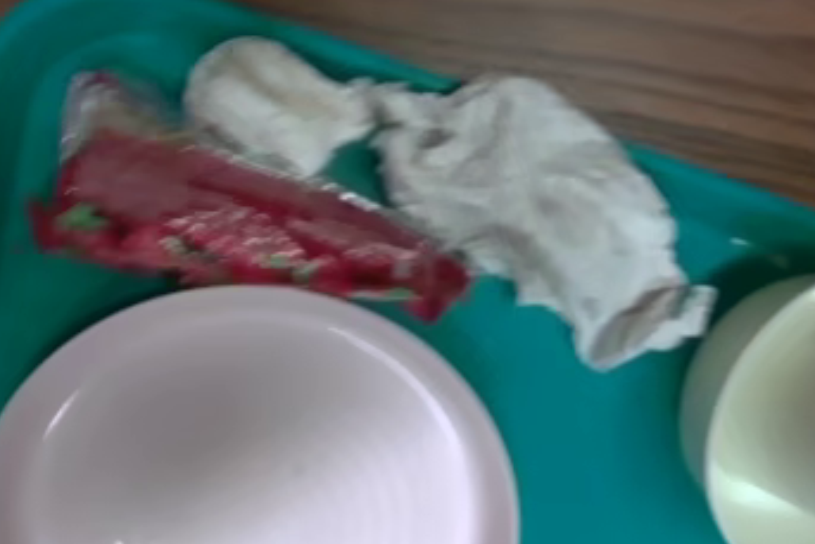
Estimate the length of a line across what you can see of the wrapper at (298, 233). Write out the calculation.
Physical span ~ 12.8 cm
Edges: (62, 157), (467, 289)
Span in the image = sqrt((467 - 62)**2 + (289 - 157)**2) = 426 px
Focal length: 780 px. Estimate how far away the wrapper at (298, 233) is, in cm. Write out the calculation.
Distance from the camera = focal length * physical span / span in the image = 780 * 12.8 / 426 = 23.4 cm
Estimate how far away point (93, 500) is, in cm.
27.0
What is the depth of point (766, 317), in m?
0.249
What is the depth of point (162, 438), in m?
0.267
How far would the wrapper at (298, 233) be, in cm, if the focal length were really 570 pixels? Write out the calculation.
Distance from the camera = focal length * physical span / span in the image = 570 * 12.8 / 426 = 17.1 cm
